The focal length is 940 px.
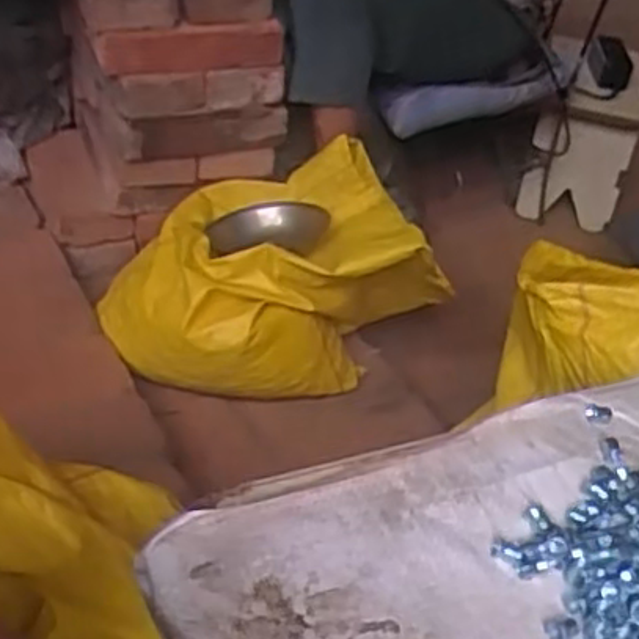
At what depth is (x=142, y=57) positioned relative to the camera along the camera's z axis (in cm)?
128.2

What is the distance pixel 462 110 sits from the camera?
1653mm

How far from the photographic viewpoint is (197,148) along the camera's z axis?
138.4 cm

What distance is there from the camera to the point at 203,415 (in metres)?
1.317

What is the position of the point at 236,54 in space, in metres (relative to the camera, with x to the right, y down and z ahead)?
(-0.116, -0.367, 1.343)

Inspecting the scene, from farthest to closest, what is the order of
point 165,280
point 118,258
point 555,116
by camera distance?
point 555,116 > point 118,258 > point 165,280

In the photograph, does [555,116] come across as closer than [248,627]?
No

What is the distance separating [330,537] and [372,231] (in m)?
0.837

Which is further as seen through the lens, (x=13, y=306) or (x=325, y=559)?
(x=13, y=306)

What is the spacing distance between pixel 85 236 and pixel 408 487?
104.5 centimetres

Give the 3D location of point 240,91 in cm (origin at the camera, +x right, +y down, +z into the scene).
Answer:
(-11.2, -32.1, 136.5)

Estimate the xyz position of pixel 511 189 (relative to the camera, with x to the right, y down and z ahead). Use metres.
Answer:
(0.373, -0.252, 1.863)

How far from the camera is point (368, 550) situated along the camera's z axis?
464mm

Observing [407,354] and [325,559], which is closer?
[325,559]

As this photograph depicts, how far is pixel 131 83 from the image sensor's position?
1.304 m

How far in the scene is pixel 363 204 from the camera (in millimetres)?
1358

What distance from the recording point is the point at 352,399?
1373mm

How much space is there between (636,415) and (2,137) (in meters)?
1.236

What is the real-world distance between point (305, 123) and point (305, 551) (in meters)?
1.086

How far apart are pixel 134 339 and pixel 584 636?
90.7 cm

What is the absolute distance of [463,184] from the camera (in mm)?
1823

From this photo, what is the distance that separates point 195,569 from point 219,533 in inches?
1.07

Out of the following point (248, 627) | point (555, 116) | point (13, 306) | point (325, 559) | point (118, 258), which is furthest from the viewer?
point (555, 116)
